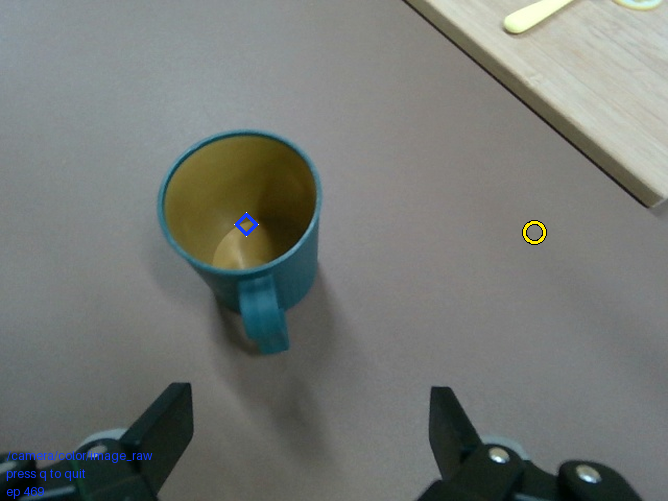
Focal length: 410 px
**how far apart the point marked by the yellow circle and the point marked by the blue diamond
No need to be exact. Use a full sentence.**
Going straight from the point marked by the yellow circle to the point marked by the blue diamond covers 9 inches.

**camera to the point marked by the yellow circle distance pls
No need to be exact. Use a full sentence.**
The estimated depth of the point marked by the yellow circle from the camera is 12 inches.

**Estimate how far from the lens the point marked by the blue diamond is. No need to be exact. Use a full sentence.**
From where the picture was taken, the point marked by the blue diamond is about 12 inches away.

